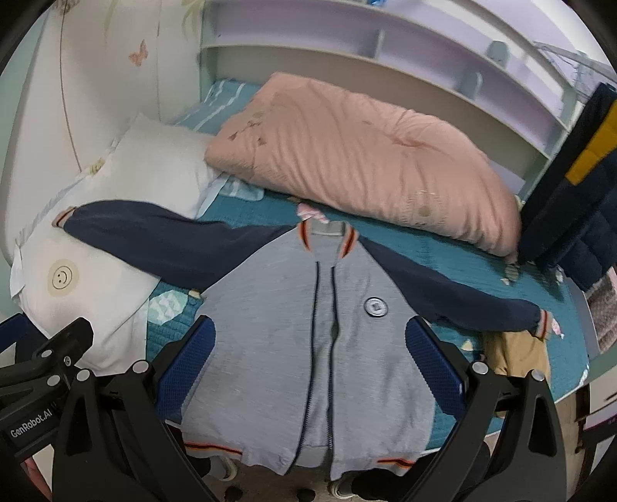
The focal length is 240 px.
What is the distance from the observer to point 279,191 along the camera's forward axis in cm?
57.4

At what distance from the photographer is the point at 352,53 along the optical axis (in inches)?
25.71

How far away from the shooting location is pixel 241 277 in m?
0.44

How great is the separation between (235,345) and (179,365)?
0.30m

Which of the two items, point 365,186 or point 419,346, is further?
point 365,186

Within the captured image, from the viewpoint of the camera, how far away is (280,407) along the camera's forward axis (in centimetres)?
30.0

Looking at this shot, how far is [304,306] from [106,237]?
1.339 ft

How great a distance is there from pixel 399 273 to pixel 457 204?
237mm

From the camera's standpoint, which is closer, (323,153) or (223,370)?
(223,370)

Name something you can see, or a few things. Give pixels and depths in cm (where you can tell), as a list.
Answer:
- tan garment (517, 355)
- grey jacket (309, 328): 39.7 cm
- pink quilt (359, 155): 51.3 cm
- hanging puffer coat (575, 185)
- teal bedspread (436, 251): 57.6 cm

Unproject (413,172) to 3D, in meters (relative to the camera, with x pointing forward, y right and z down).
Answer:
(0.514, 0.254, -0.196)

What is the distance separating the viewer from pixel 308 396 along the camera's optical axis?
1.038 feet

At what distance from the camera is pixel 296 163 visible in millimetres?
513

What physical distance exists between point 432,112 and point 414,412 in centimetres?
109.6

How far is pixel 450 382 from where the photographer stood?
68mm

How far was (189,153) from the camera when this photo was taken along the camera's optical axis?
52.8 cm

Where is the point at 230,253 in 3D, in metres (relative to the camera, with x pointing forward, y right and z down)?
(0.462, -0.156, 0.000)

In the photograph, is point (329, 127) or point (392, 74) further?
point (392, 74)
